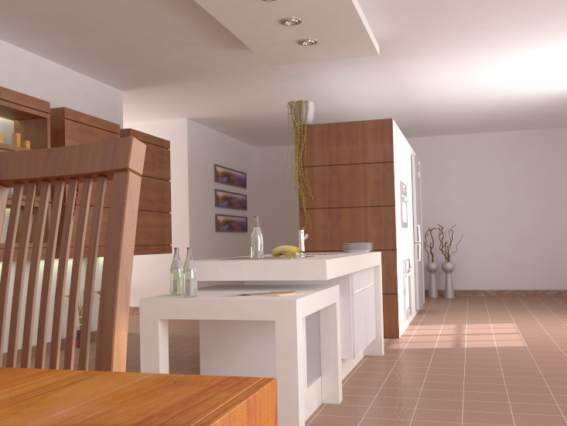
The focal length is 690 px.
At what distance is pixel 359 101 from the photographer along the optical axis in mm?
7974

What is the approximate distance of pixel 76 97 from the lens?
621 centimetres

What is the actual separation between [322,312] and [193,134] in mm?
5540

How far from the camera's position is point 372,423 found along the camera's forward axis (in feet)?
11.0

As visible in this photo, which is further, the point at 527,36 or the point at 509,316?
the point at 509,316

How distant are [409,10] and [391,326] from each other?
282cm

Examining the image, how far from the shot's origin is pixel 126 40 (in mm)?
5343

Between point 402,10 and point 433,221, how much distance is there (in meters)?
6.32

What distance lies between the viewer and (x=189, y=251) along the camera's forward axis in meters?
3.15

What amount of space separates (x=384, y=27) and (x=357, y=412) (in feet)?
9.79

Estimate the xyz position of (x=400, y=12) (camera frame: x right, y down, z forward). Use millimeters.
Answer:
(827, -1421, 4924)

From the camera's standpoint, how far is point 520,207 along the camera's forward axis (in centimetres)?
1050

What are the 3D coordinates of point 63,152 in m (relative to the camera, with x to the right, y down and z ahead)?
(-0.37, -0.10, 1.14)

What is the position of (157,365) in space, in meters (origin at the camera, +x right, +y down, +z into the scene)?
(-0.57, 0.69, 3.07)

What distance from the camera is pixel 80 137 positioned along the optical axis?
5.57 meters

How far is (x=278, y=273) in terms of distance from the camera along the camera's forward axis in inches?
135

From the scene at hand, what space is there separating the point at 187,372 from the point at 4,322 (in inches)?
146

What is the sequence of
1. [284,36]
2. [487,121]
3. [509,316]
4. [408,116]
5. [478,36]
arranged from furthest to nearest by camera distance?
[487,121]
[408,116]
[509,316]
[478,36]
[284,36]

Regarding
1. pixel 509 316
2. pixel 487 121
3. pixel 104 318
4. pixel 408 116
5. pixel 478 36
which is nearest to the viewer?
pixel 104 318

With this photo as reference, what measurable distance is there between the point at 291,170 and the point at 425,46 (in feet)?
19.0

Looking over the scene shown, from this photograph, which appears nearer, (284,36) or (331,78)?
(284,36)

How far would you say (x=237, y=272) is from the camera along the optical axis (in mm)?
3489

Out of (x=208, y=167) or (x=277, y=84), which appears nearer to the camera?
(x=277, y=84)
